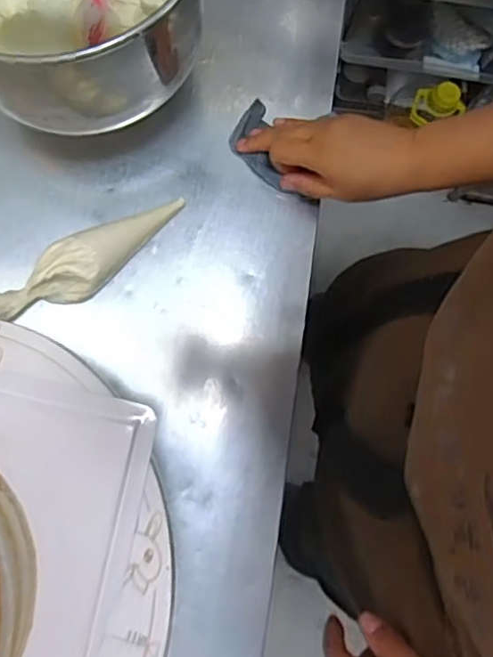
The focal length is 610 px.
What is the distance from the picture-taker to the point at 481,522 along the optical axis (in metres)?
0.296

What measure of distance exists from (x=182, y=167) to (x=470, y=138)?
0.834 ft

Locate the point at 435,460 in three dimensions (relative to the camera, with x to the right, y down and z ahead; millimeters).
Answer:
(85, 52, 321)

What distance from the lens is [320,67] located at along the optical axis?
1.370m

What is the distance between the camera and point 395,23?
1093 mm

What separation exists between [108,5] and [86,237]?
0.203 m

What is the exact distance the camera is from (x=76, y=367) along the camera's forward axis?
15.88 inches

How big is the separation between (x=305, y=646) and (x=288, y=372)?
0.918 metres

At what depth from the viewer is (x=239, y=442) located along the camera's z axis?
54.6 cm

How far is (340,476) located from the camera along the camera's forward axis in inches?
18.94

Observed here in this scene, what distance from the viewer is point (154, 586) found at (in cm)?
39.7

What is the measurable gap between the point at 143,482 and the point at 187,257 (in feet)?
0.738

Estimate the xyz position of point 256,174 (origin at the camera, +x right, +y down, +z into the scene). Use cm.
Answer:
(0.9, -15.2, 56.7)

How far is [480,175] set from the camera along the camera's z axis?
47.3cm

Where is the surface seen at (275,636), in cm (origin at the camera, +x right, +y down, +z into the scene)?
(3.8, 51.0, 131.5)

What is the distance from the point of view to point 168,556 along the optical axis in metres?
0.402
